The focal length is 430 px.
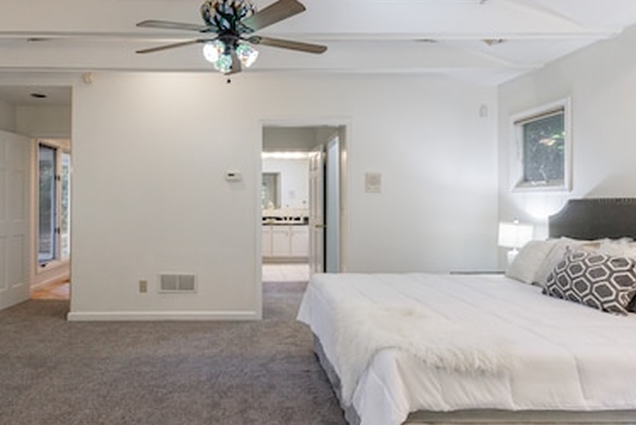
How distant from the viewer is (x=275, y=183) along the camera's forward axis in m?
9.55

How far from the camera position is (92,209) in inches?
166

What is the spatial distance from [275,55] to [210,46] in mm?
1395

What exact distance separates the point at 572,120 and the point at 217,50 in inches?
118

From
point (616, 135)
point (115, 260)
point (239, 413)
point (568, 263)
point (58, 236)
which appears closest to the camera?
point (239, 413)

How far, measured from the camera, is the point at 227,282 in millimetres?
4518

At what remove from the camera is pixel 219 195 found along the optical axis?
448 cm

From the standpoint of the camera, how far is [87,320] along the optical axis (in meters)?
4.21

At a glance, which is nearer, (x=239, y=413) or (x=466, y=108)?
(x=239, y=413)

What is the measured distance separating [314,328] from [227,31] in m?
2.09

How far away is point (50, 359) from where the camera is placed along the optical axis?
310 cm

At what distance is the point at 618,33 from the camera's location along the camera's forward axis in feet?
11.5

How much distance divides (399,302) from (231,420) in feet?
3.84

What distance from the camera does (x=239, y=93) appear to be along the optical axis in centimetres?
447

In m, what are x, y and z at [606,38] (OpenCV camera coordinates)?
(2.07, -1.30, 3.59)

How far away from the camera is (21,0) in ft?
9.17

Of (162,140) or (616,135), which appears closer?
(616,135)

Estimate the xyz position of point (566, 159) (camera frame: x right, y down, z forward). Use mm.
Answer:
(2002, -450, 4002)

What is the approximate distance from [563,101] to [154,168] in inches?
151

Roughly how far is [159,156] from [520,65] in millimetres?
3585

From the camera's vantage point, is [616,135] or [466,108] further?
[466,108]

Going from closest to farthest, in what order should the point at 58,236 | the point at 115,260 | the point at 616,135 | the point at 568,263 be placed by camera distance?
the point at 568,263, the point at 616,135, the point at 115,260, the point at 58,236

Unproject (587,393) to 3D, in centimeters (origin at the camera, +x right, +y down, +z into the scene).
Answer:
(99, 69, 187)
